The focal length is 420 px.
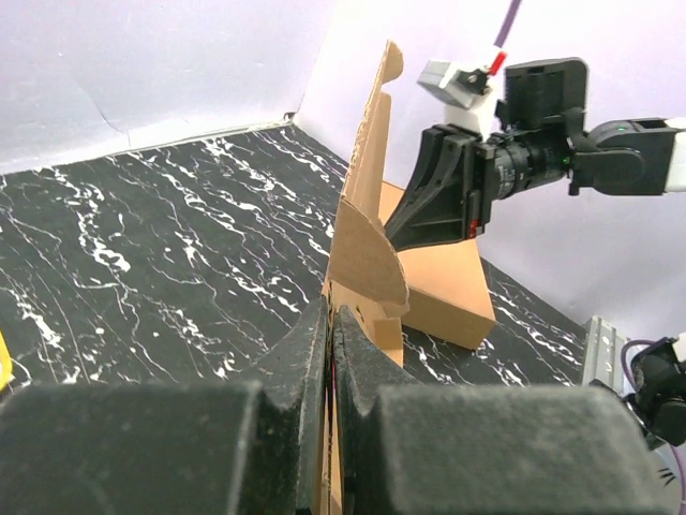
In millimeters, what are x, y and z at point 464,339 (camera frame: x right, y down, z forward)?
(173, 106, 561)

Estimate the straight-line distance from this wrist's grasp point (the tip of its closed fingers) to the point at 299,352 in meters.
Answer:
0.052

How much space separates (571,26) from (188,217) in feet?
2.131

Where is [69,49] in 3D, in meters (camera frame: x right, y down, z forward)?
(-0.319, -0.252, 0.497)

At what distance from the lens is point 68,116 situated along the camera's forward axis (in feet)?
1.769

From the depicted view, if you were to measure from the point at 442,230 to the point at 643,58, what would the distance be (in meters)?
0.492

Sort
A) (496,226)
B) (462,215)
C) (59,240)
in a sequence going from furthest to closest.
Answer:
(496,226), (59,240), (462,215)

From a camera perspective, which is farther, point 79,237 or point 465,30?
point 465,30

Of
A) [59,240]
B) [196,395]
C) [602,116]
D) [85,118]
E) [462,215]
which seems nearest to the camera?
[196,395]

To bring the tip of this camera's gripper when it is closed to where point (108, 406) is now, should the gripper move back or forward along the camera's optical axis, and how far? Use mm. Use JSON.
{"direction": "back", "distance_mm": 117}

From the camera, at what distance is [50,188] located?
501 mm

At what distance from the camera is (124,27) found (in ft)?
1.763

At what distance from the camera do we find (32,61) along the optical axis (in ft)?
1.553

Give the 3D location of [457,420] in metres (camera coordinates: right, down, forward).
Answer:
(0.009, 0.012, 0.032)

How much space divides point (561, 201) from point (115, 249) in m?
0.704

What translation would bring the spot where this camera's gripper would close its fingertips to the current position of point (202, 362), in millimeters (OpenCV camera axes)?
(-127, 79, 255)

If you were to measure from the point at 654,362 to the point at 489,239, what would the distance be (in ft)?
1.282

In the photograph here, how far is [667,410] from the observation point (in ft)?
1.478

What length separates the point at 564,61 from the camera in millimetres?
360

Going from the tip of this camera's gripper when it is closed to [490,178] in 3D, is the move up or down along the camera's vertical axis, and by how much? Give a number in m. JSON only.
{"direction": "up", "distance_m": 0.092}

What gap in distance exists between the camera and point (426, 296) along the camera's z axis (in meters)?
0.525

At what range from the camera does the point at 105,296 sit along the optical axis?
41.8 centimetres

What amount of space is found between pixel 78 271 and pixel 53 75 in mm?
256

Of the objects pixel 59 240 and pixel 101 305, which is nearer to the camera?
pixel 101 305

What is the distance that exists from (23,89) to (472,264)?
2.020ft

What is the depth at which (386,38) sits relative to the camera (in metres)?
0.807

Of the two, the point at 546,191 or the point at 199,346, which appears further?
the point at 546,191
